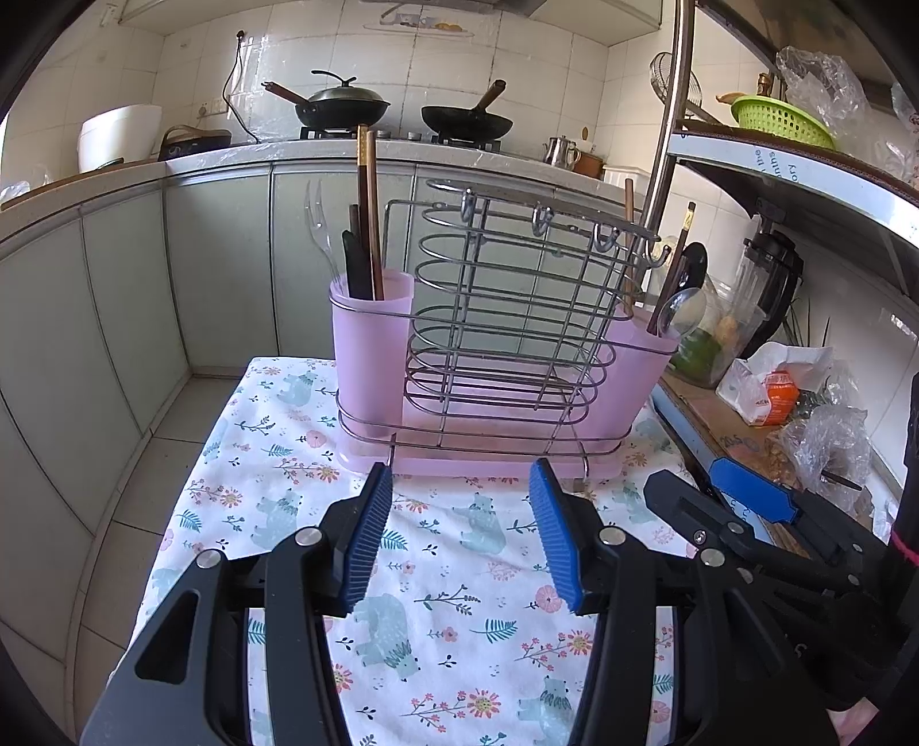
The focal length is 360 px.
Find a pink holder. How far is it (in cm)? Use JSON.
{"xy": [371, 343], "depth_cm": 23.3}
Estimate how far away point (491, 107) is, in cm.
114.8
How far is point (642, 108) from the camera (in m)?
0.905
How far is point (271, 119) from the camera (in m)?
1.015
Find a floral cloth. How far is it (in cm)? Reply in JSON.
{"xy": [460, 646], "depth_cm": 18.7}
